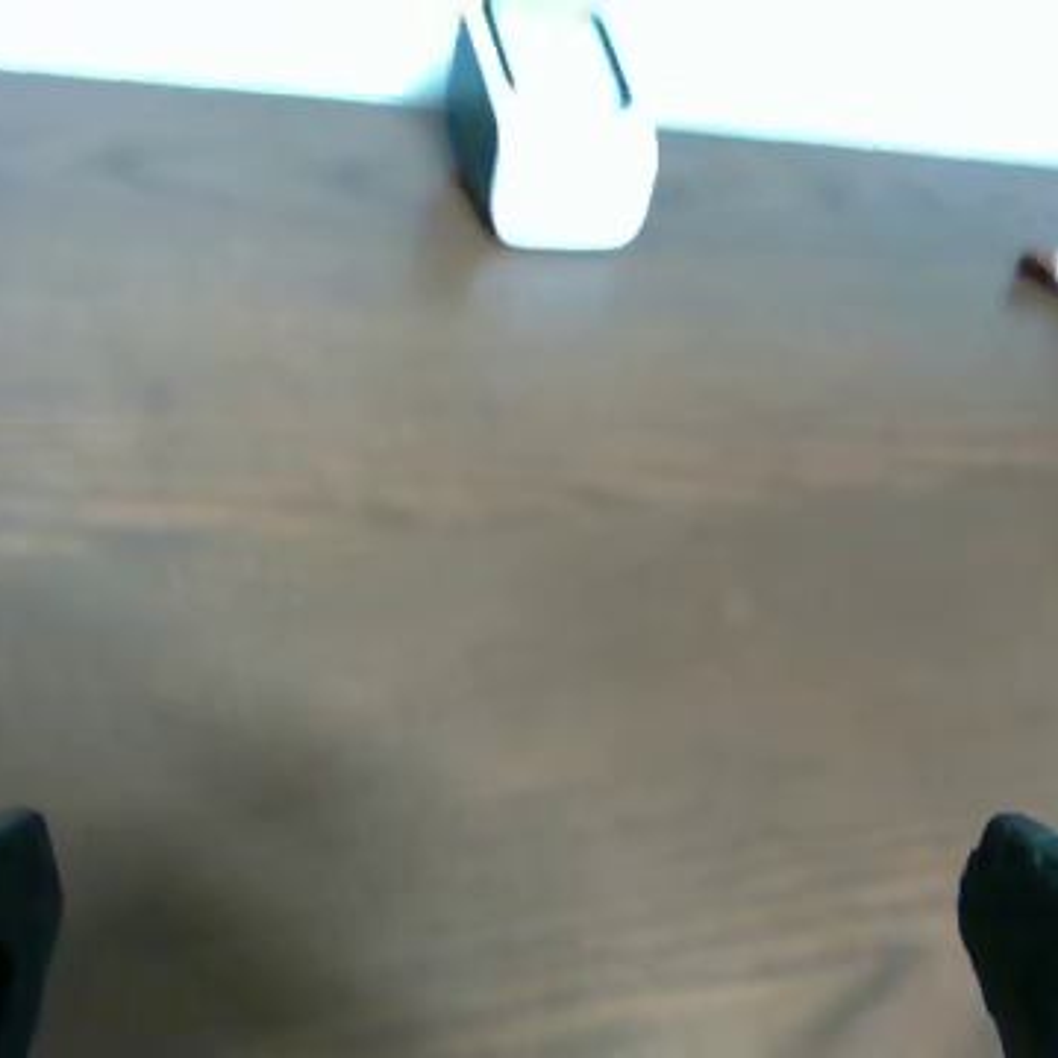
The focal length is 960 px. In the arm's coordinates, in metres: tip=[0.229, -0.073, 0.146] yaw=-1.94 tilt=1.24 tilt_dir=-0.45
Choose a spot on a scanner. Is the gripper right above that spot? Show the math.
Scanner: at (556, 148)
Spot straight below the gripper: below the image
Gap right in the image: about 0.049 m
Gap up in the image: about 0.407 m
Image right, in the arm's axes = (cos(yaw), sin(yaw)) = (cos(-1.94), sin(-1.94)) = (-0.361, -0.933)
Image up, in the arm's axes = (-sin(yaw), cos(yaw)) = (0.933, -0.361)
Move = gap right * image right + gap up * image up = 0.049 * (-0.361, -0.933) + 0.407 * (0.933, -0.361) = (0.362, -0.193) m
Goal = tip + move = (0.229, -0.073) + (0.362, -0.193) = (0.591, -0.266) m
Length of the move = sqrt(0.362^2 + (-0.193)^2) = 0.410 m
Lined up (within 0.02 m)? 0.410 >= 0.02, so no
